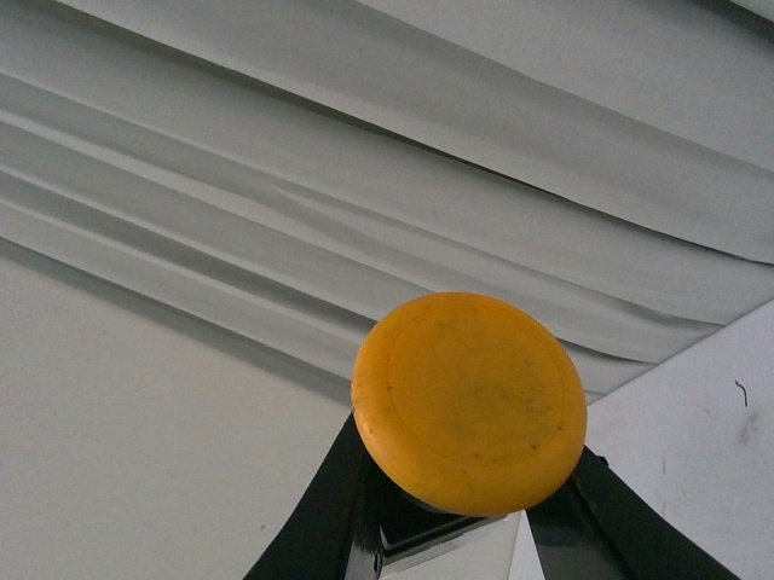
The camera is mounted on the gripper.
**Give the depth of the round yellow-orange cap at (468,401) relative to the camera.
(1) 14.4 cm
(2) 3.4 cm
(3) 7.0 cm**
3

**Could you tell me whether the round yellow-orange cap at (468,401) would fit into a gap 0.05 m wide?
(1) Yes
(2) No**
1

